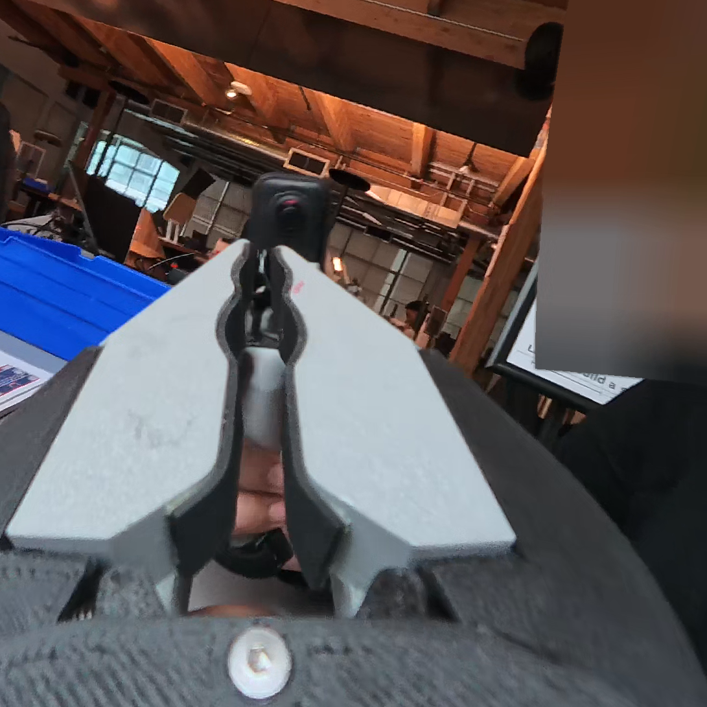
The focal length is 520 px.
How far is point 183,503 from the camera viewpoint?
0.223 feet

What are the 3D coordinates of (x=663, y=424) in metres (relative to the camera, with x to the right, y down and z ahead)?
(0.187, 0.039, 0.377)

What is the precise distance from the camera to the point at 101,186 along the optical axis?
1036 mm

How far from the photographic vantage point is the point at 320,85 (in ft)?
13.554

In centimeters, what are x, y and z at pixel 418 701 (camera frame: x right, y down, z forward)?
(0.5, 3.1, 5.3)

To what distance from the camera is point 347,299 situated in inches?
4.30

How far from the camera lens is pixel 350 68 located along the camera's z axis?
4078mm

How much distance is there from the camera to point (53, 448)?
71 millimetres

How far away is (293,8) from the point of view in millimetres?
4022

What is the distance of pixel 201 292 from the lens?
0.344 ft

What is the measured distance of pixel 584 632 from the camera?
65 millimetres

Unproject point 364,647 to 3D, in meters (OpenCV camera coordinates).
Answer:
(0.000, 0.028, 0.055)
